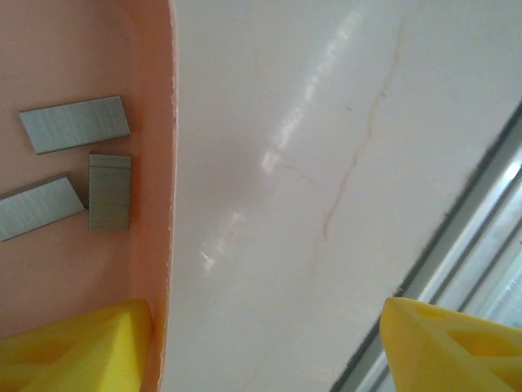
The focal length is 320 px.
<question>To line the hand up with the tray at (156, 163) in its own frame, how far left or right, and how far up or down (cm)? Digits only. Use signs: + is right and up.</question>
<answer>-3.8, 3.5</answer>
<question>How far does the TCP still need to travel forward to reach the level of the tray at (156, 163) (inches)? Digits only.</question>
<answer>1.3</answer>
